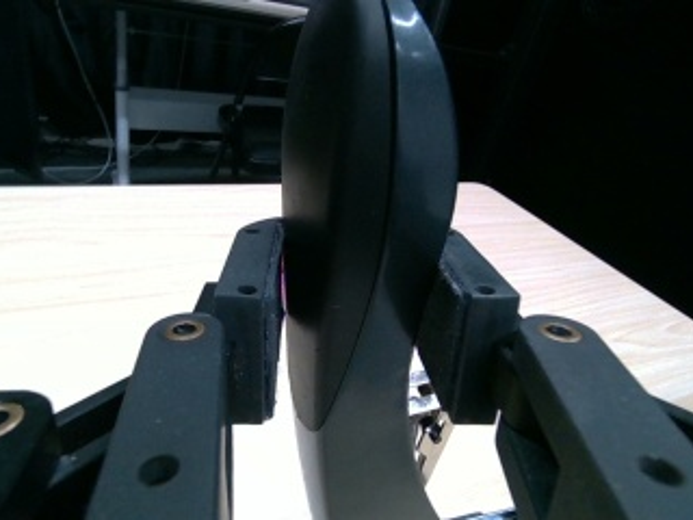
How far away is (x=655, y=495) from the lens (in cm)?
4.9

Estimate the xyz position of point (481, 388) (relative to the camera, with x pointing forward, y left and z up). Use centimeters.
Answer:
(8.6, -2.4, -2.3)

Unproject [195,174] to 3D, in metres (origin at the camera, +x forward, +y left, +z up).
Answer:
(1.876, 0.616, 0.350)

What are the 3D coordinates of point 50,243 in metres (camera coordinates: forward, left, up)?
(0.380, 0.252, 0.014)

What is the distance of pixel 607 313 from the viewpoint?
51.0 cm

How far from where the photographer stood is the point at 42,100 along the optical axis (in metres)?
1.668

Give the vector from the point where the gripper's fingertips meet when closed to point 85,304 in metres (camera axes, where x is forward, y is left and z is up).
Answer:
(0.220, 0.195, -0.027)

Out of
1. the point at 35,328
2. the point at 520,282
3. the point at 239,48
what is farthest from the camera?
the point at 239,48

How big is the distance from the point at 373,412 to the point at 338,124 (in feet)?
0.182

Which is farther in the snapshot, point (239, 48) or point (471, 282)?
point (239, 48)

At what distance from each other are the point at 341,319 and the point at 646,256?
3.867ft

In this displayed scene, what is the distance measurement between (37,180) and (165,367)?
1.652 meters

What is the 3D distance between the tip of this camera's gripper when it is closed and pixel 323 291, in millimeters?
27

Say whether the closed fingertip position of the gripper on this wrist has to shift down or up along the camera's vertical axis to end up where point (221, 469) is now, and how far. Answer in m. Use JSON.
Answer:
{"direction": "down", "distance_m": 0.017}

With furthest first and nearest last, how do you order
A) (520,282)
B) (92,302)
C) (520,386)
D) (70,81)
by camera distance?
(70,81)
(520,282)
(92,302)
(520,386)

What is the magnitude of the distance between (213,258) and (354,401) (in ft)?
1.157

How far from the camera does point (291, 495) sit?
0.835 feet

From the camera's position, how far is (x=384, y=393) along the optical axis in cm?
9.3

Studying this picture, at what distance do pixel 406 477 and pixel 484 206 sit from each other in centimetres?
61.4

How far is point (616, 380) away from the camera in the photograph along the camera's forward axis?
66 mm

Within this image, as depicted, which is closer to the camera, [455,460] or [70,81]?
[455,460]

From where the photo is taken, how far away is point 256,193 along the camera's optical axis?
55.0cm

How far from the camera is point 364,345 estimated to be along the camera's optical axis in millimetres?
88

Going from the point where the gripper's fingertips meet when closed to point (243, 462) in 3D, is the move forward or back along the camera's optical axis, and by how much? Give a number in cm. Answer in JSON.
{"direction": "forward", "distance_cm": 15.0}

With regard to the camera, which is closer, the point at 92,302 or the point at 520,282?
the point at 92,302

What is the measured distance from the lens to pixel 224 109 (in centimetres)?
135.5

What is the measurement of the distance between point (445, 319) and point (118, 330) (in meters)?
0.297
